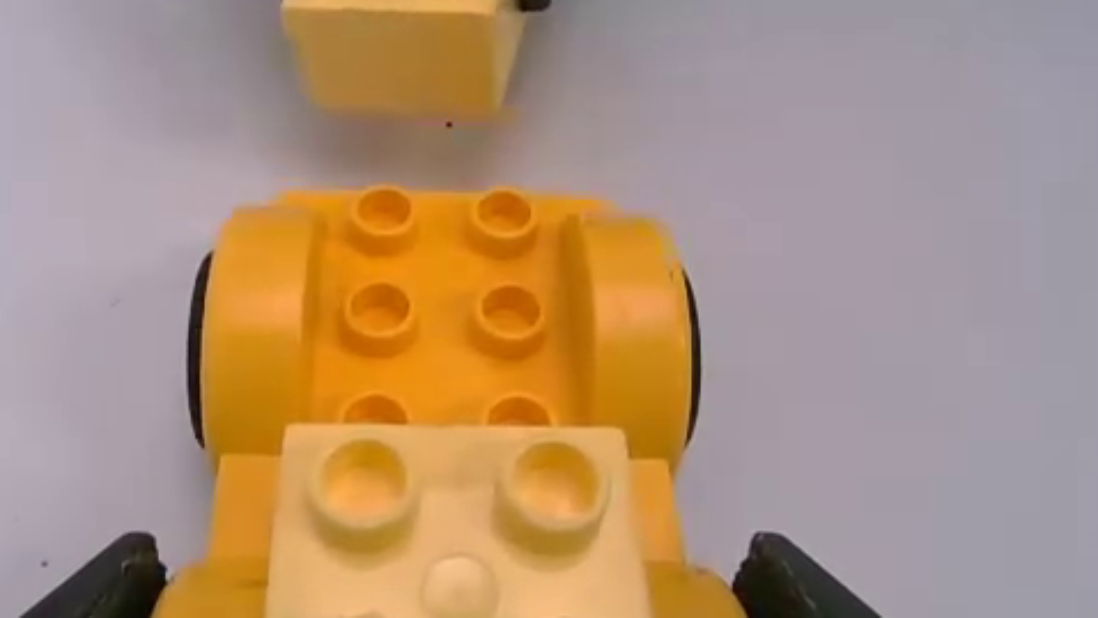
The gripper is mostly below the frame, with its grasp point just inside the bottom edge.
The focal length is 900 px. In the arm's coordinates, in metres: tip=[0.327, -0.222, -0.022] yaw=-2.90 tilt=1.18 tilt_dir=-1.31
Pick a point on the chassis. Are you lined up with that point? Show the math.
Chassis: at (439, 315)
Going straight down, the gripper lands at: (439, 589)
Offset right in the image ≈ 0.001 m
Offset up in the image ≈ 0.033 m
Image right, in the arm's axes = (cos(yaw), sin(yaw)) = (cos(-2.90), sin(-2.90)) = (-0.971, -0.239)
Image up, in the arm's axes = (-sin(yaw), cos(yaw)) = (0.239, -0.971)
Move = offset right × image right + offset up × image up = 0.001 × (-0.971, -0.239) + 0.033 × (0.239, -0.971) = (0.007, -0.032) m
Target = tip + move = (0.327, -0.222) + (0.007, -0.032) = (0.334, -0.254) m
Distance to move = √(0.007² + (-0.032)²) = 0.033 m
Lined up (within 0.02 m)? 0.033 ≥ 0.02, so no
